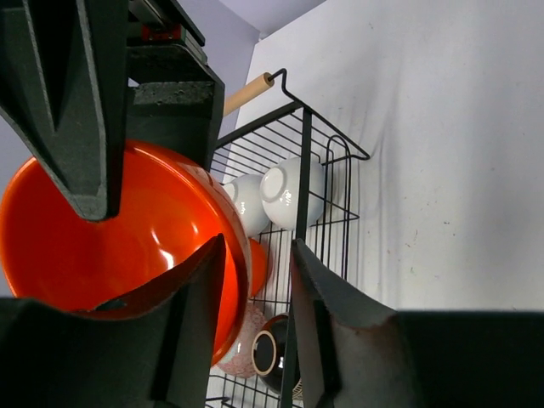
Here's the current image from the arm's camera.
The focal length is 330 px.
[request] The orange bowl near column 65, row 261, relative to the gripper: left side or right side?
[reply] Left.
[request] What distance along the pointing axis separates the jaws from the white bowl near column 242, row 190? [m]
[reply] 0.300 m.
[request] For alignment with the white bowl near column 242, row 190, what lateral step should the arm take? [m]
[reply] Left by 0.046 m.
